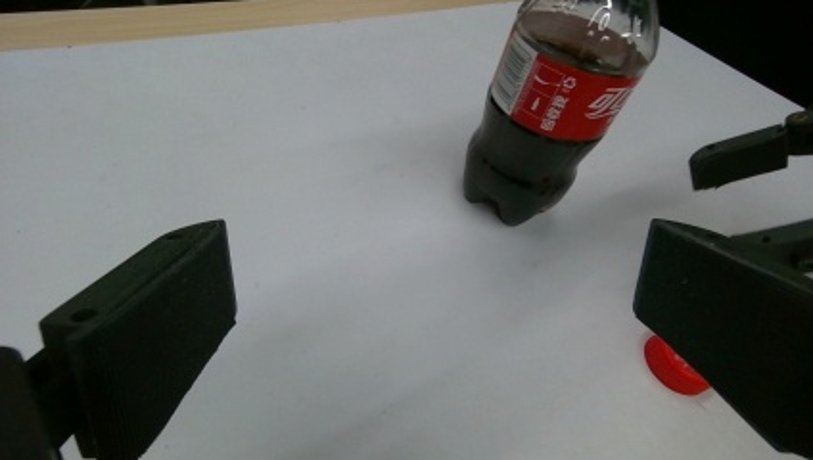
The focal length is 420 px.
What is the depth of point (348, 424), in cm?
16.0
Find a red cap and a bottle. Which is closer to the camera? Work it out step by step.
Red cap: pixel (673, 370), depth ≈ 19.1 cm
Bottle: pixel (580, 50), depth ≈ 16.7 cm
Compare the depths: 16.7 < 19.1
Closer: bottle
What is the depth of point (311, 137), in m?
0.26
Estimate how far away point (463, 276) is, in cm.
21.4
